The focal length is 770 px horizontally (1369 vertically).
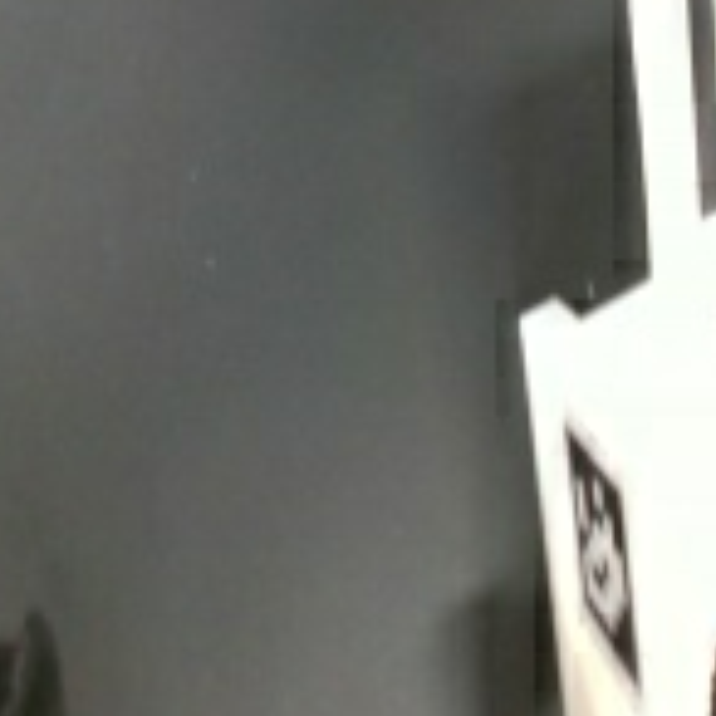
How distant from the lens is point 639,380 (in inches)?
5.10

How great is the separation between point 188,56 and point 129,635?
0.063 meters

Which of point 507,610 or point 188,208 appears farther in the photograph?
point 507,610

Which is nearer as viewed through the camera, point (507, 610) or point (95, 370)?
point (95, 370)

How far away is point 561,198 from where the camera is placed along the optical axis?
0.152 metres

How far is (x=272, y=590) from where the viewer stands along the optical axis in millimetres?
153

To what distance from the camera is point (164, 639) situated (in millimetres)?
151

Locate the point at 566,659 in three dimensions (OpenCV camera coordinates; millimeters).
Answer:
(42, 34, 160)

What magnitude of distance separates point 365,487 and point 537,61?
0.188 feet

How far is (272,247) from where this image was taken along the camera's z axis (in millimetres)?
144

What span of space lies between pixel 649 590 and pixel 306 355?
0.064m

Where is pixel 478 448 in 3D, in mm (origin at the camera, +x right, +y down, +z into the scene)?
(24, 10, 156)

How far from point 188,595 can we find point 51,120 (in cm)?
5.6

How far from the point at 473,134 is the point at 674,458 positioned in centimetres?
5.3

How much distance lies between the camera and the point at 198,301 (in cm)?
14.3

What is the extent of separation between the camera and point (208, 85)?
0.138 metres

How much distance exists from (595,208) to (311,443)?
62 mm

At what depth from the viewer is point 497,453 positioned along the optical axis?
0.157m

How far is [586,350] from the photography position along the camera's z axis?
138 mm

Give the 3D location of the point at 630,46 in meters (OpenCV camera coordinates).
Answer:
(0.053, -0.034, 0.150)
